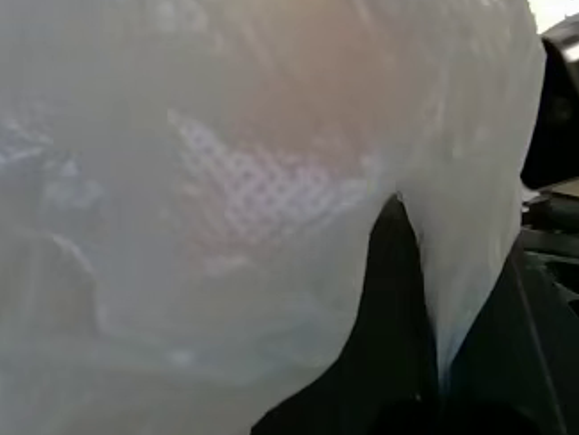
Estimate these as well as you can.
**Question:** Give the depth of the point at (382, 38) relative to the camera.
**Answer:** approx. 7.6 cm

**Question:** I want to know how far the point at (453, 359) is from the camera.
**Answer:** approx. 6.5 cm

**Question:** Tell me the distance from the viewpoint to the point at (456, 266).
**Answer:** approx. 6.9 cm

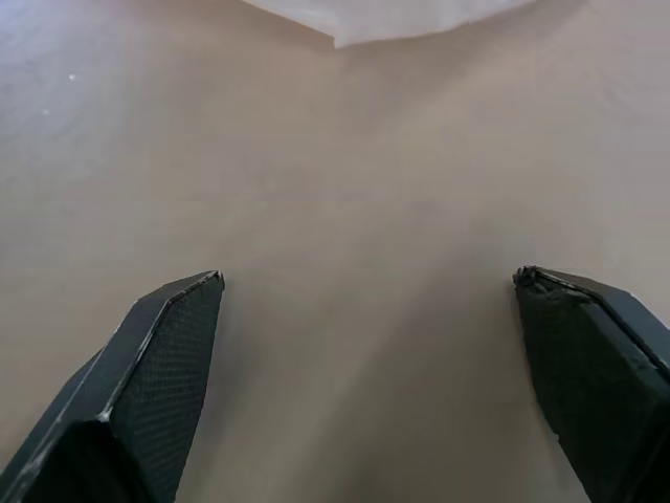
**Question:** Give the depth of the point at (662, 327) relative to the camera.
**Answer:** approx. 6.4 cm

**Question:** I want to know how far the point at (653, 341) is from the camera.
**Answer:** approx. 6.2 cm

**Question:** Tell me the distance from the viewpoint to the point at (641, 322).
**Answer:** approx. 6.5 cm

